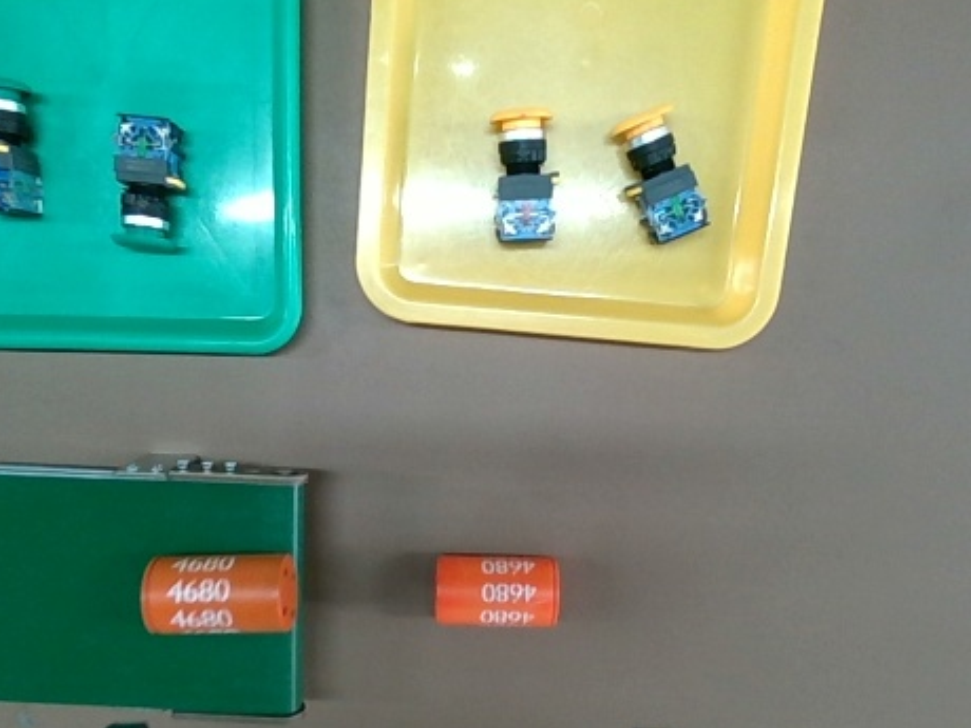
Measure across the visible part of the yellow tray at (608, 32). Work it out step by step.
Actual size: about 27.0 cm
Opposite edges: (365, 121), (801, 147)
Apparent size = sqrt((801 - 365)^2 + (147 - 121)^2) = 437 px
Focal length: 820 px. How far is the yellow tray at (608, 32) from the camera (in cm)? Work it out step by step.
Distance from the camera = focal length * actual size / apparent size = 820 * 27.0 / 437 = 50.7 cm
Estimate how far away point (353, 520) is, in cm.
56.3
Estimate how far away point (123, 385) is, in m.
0.55
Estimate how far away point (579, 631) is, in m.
0.57
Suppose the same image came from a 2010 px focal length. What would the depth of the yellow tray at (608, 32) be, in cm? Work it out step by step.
Distance from the camera = focal length * actual size / apparent size = 2010 * 27.0 / 437 = 124.2 cm
